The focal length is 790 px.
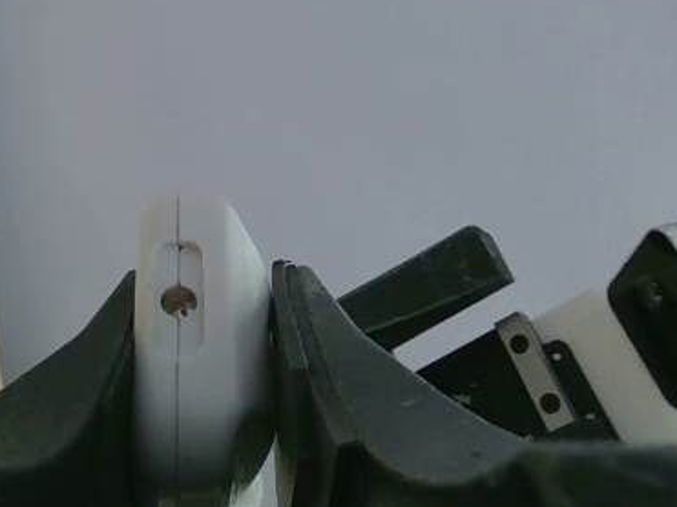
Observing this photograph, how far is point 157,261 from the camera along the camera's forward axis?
11.5 centimetres

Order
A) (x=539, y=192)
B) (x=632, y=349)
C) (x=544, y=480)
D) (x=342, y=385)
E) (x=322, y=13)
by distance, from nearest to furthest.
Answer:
(x=544, y=480)
(x=342, y=385)
(x=632, y=349)
(x=322, y=13)
(x=539, y=192)

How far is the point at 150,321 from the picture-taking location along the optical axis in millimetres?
110

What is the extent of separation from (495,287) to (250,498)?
151mm

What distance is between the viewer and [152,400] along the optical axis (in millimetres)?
106

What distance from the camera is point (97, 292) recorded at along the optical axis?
85.7 centimetres

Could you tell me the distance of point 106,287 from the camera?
0.857 m

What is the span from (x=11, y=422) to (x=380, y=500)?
0.037m

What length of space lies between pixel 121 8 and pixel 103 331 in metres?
0.762

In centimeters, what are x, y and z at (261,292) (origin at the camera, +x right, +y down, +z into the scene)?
(-1.2, 0.6, 12.3)

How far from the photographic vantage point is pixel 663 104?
0.878 m

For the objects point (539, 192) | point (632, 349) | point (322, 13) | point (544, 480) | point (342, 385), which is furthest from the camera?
point (539, 192)

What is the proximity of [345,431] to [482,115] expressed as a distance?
0.808m

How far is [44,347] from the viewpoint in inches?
33.96

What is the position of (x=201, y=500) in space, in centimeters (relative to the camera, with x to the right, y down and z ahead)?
(-1.9, 3.4, 10.9)

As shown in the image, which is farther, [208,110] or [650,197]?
[650,197]

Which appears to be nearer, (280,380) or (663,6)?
(280,380)

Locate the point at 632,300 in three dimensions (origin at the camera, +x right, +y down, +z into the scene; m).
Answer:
(0.084, 0.013, 0.247)

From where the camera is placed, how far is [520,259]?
0.896 meters

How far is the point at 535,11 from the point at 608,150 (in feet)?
0.550

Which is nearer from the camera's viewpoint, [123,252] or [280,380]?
[280,380]

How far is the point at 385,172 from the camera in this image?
862mm

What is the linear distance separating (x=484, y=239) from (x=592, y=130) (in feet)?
2.187
